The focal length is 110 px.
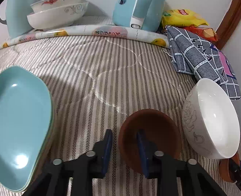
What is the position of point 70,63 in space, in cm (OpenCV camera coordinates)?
(-9.1, -6.4, 18.2)

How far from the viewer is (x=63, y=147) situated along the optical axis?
110 millimetres

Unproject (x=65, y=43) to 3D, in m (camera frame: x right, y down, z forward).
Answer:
(-0.127, -0.126, 0.213)

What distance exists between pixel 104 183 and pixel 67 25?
0.358 meters

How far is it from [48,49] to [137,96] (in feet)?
0.724

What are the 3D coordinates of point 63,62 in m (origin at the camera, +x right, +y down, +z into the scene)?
(-0.105, -0.066, 0.180)

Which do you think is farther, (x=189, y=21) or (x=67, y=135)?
(x=189, y=21)

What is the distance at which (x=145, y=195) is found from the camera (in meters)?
0.092

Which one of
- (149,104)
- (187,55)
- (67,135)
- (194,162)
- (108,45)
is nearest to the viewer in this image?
(194,162)

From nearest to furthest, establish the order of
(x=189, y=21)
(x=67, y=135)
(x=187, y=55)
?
(x=67, y=135), (x=187, y=55), (x=189, y=21)

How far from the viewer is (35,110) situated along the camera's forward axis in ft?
0.353

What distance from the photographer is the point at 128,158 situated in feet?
0.305

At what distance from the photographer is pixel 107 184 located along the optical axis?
0.096 metres

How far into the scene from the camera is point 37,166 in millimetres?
67

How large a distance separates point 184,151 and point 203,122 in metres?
0.067

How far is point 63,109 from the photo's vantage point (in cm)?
13.5

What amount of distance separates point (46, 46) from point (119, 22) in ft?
0.662

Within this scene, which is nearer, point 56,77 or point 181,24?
point 56,77

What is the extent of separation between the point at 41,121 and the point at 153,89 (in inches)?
6.67

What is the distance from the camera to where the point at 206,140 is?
84 millimetres

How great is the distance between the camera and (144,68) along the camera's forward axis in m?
0.203

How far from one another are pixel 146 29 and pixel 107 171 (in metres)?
0.318

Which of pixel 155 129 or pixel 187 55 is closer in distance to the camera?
pixel 155 129
